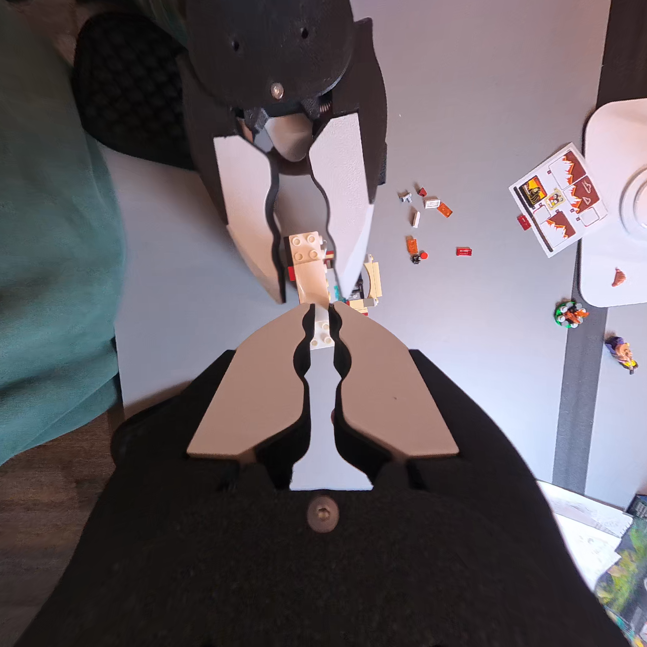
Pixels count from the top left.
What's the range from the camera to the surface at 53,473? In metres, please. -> I'd estimate 1.185 metres.
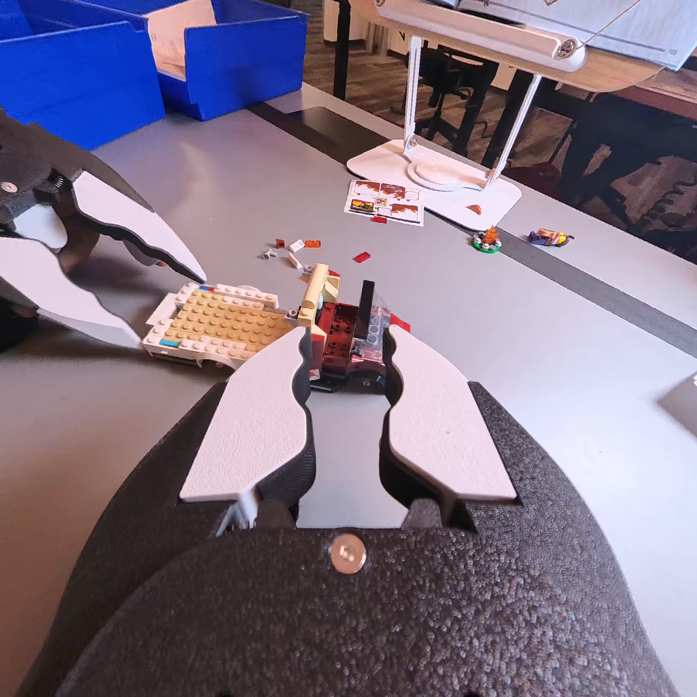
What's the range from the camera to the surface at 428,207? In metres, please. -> I'd estimate 0.374 metres.
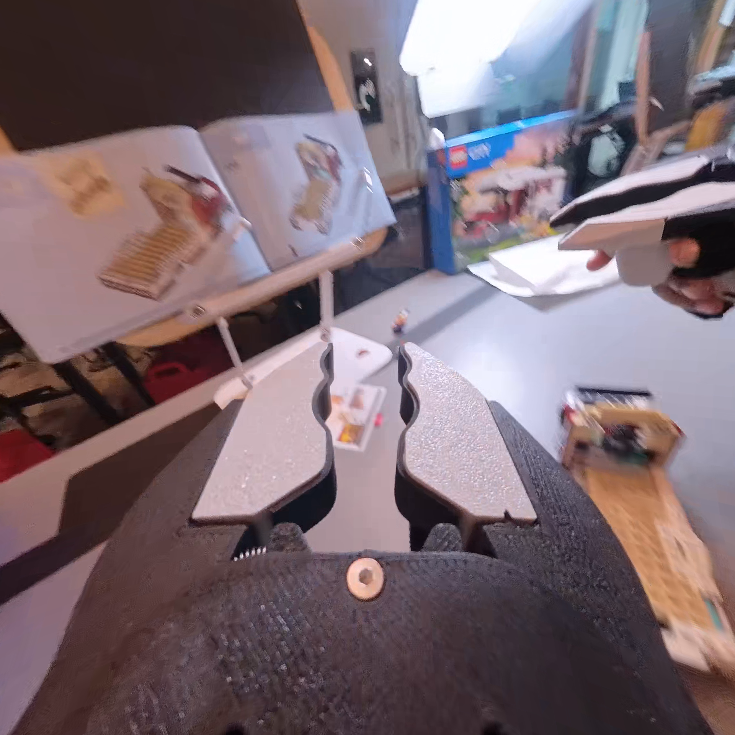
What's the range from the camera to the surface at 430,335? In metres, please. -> I'd estimate 0.470 metres.
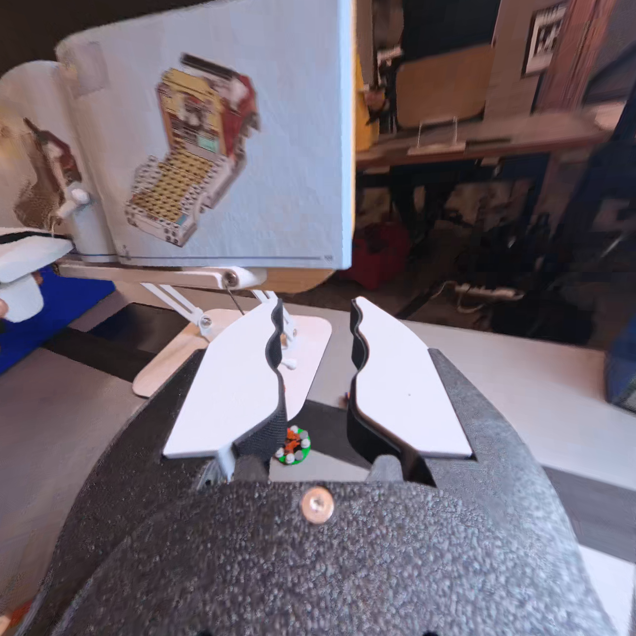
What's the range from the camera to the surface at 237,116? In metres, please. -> I'd estimate 0.147 metres.
